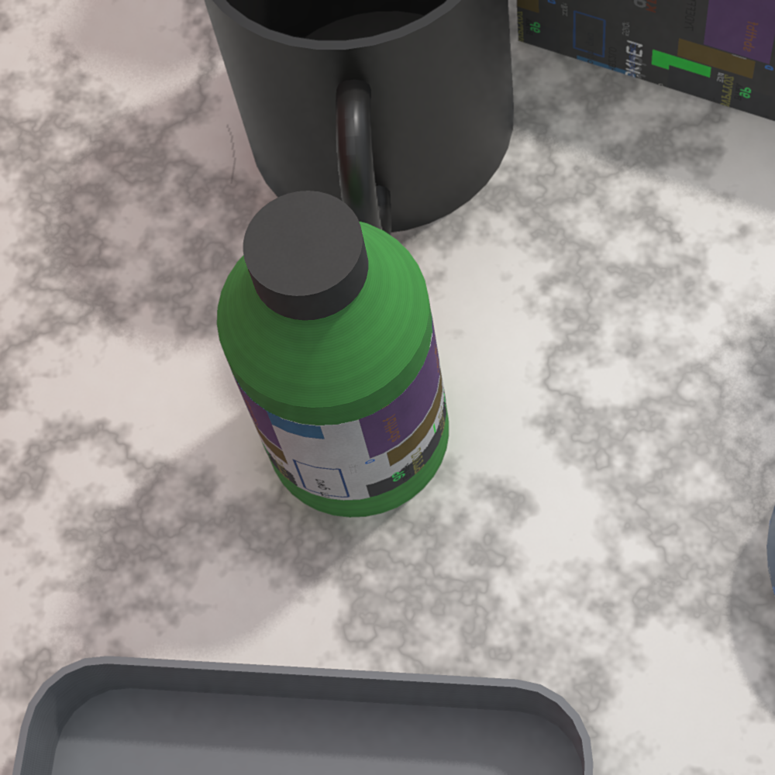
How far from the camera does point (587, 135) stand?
0.55m

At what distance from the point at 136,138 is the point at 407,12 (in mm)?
104

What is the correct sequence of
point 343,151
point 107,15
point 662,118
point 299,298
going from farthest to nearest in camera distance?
point 107,15 > point 662,118 > point 343,151 > point 299,298

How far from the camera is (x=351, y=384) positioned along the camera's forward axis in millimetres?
422

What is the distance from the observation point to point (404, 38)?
0.45 meters

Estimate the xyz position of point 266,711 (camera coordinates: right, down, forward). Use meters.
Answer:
(-0.035, 0.094, 0.472)

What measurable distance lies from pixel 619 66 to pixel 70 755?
0.938ft

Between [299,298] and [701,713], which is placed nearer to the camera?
[299,298]

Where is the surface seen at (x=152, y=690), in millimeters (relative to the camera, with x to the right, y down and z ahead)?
(-69, 89, 478)

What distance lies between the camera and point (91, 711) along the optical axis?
477mm

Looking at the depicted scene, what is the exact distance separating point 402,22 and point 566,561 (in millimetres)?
204

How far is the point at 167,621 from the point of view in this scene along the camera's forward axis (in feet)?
1.61

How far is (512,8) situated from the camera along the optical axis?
0.57 meters

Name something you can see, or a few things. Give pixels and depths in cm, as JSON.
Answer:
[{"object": "bottle", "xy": [335, 356], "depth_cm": 41.7}]

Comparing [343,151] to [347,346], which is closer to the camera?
[347,346]

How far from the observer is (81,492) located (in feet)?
1.68

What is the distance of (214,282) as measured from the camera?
538 mm

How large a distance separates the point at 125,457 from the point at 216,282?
0.07 metres
